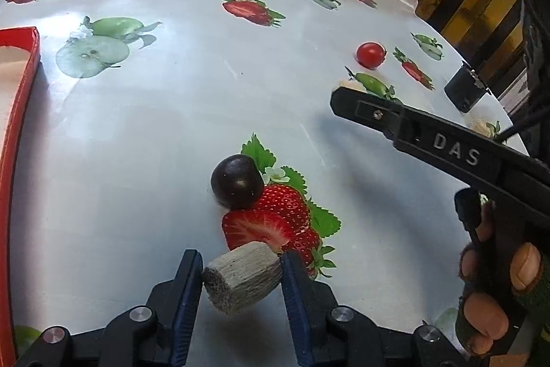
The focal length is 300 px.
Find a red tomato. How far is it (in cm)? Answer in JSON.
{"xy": [371, 54], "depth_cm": 29.3}
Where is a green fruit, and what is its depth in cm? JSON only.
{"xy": [83, 58], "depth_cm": 18.9}
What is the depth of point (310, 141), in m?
0.208
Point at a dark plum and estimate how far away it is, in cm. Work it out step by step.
Pixel: (237, 182)
Edge pixels: (224, 159), (248, 207)
Size in the image = sqrt((248 - 224)^2 + (207 - 159)^2) = 54 px
True size ≈ 2.8 cm
Distance from the camera = focal length * true size / size in the image = 300 * 2.8 / 54 = 15.6 cm
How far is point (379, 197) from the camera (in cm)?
20.2
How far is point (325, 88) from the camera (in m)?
0.252
